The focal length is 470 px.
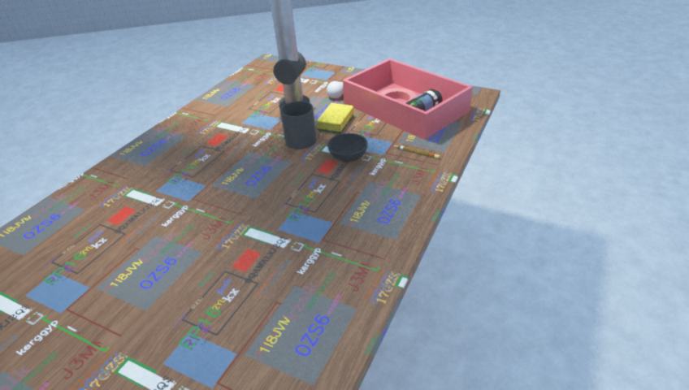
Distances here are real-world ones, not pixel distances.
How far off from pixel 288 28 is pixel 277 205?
0.473 m

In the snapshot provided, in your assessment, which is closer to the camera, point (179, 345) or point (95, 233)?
point (179, 345)

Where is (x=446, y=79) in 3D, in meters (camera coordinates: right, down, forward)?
(0.284, -0.323, 1.300)

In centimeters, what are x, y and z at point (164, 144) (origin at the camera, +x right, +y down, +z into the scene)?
(-48.1, -13.6, 124.7)

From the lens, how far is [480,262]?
5.590 ft

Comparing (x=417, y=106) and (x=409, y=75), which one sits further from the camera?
(x=409, y=75)

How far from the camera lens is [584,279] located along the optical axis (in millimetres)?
1616

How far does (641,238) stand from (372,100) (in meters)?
1.223

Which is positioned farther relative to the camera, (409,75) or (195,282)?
(409,75)

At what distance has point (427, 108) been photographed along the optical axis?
4.155ft

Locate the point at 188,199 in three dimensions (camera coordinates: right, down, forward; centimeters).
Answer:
(-35.2, 1.0, 105.4)

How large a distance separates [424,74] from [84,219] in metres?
0.955

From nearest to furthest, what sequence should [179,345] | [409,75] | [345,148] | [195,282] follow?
[179,345] → [195,282] → [345,148] → [409,75]

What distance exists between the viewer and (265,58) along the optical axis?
167.3 cm

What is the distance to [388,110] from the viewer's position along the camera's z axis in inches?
49.12

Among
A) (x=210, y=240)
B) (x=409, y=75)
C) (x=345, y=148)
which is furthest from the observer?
(x=409, y=75)

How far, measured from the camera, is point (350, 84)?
4.308 ft

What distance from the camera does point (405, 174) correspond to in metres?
1.088

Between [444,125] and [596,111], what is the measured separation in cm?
168.5

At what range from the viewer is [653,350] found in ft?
4.575

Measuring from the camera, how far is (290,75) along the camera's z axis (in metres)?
1.244

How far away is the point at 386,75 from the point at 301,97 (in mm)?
299

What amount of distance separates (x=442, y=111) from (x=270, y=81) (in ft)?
1.997
